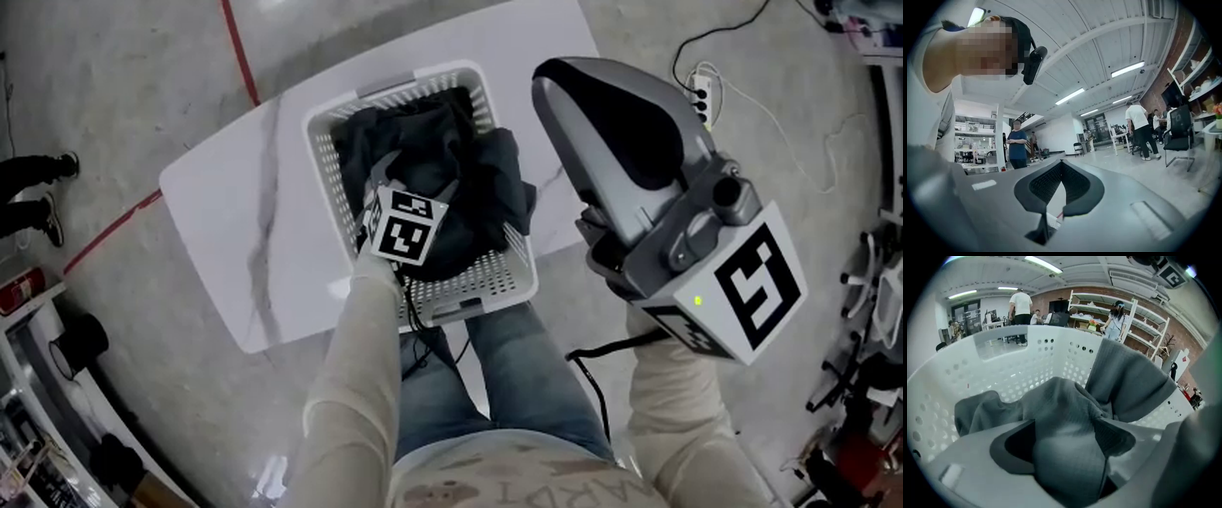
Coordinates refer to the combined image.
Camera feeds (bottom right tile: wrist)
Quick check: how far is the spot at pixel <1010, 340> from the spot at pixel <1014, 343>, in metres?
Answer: 0.39
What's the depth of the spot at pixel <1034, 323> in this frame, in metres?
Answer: 2.65
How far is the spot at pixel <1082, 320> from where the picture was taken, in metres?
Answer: 2.14
